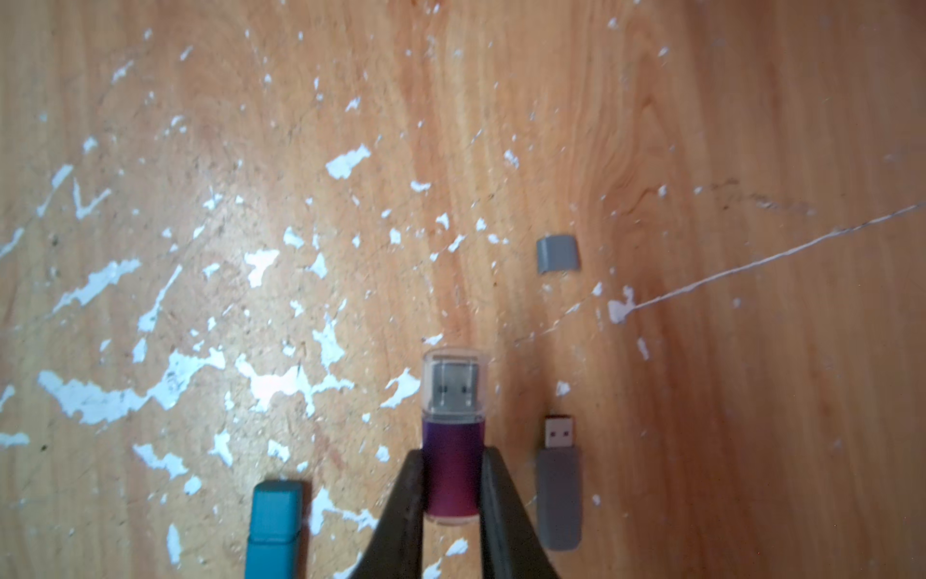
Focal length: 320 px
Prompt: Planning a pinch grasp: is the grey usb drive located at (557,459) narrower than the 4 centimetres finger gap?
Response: yes

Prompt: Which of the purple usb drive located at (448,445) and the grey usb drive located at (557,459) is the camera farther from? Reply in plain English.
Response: Between the purple usb drive located at (448,445) and the grey usb drive located at (557,459), the greater distance from the camera belongs to the grey usb drive.

